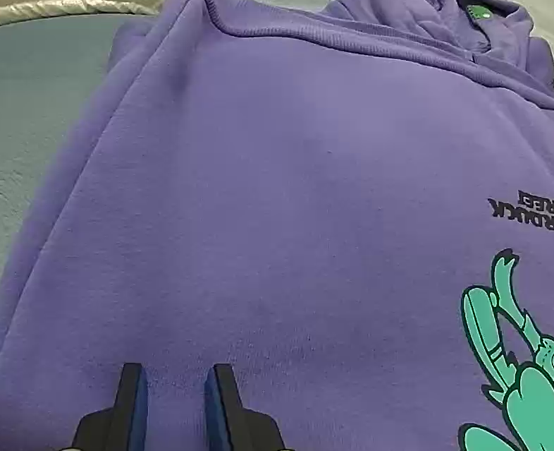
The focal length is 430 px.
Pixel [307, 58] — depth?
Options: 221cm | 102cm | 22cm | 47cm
22cm
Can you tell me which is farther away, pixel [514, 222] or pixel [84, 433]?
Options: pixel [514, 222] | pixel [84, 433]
pixel [514, 222]
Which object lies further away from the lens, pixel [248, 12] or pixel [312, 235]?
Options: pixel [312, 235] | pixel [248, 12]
pixel [248, 12]
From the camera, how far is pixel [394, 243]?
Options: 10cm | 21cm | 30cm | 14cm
14cm
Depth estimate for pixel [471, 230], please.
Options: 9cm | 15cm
15cm
